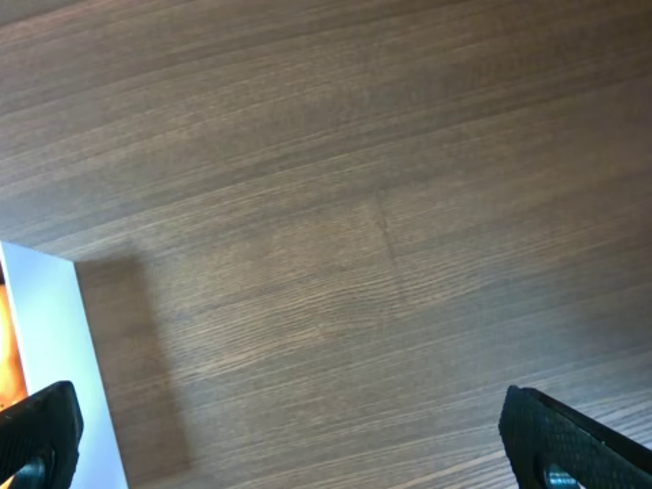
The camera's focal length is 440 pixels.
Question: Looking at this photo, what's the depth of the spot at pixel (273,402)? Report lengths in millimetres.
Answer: 345

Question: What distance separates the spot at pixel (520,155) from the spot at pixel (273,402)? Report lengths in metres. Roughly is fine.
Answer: 0.30

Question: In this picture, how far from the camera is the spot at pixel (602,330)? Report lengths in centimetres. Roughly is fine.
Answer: 36

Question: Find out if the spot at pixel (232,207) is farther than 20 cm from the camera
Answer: Yes

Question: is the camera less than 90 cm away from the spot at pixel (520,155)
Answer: Yes

